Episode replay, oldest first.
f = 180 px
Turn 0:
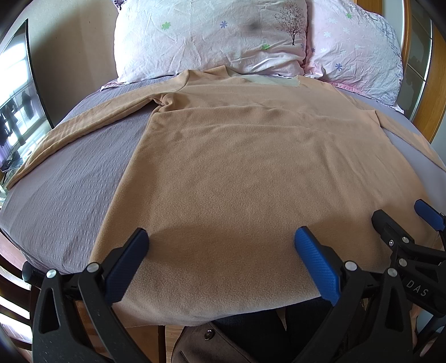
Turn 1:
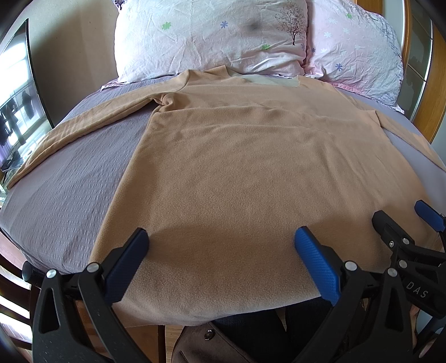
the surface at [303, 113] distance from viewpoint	22 centimetres.
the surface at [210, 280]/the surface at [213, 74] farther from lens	The surface at [213, 74].
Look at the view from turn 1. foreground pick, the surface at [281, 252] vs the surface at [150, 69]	The surface at [281, 252].
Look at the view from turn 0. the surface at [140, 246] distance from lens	9 centimetres.
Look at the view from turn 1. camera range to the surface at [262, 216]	12 centimetres.
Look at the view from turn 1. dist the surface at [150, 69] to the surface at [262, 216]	42 centimetres.
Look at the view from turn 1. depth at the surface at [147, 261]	9 centimetres.
